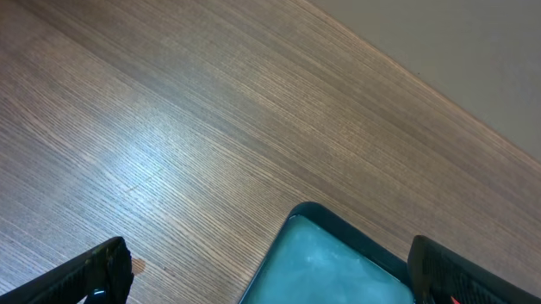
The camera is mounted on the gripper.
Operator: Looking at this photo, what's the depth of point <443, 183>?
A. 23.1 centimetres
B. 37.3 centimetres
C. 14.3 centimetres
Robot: B
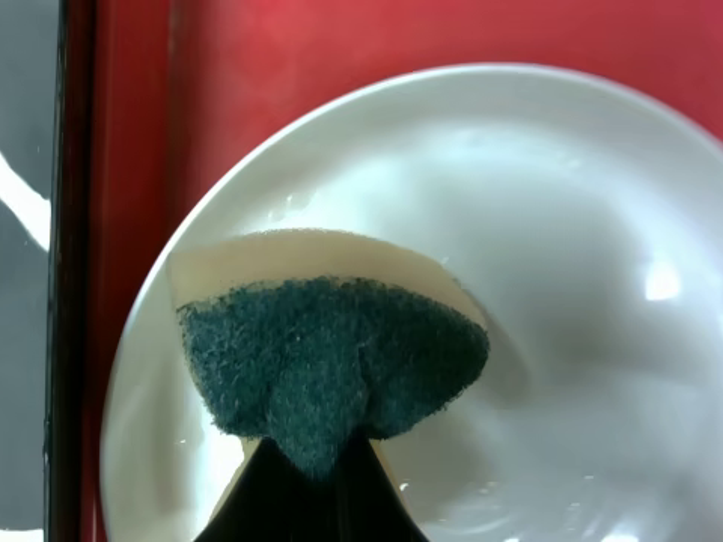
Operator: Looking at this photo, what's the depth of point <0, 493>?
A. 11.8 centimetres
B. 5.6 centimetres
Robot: A
